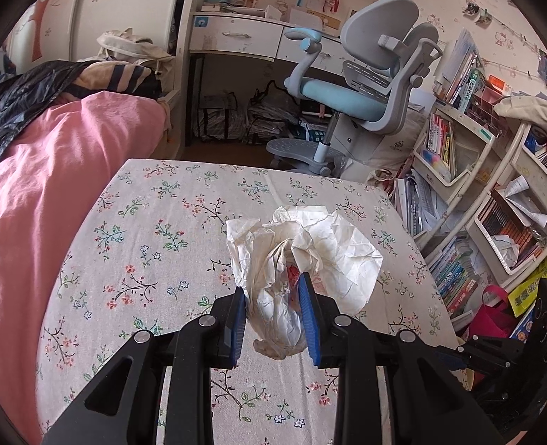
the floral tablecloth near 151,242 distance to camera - 21.8cm.
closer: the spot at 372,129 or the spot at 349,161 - The spot at 372,129.
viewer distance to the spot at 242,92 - 135.5cm.
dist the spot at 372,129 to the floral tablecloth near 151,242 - 68.0cm.
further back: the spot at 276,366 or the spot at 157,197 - The spot at 157,197.
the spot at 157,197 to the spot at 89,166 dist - 15.0cm.
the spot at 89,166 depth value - 24.8cm.
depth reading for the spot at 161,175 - 29.5cm.
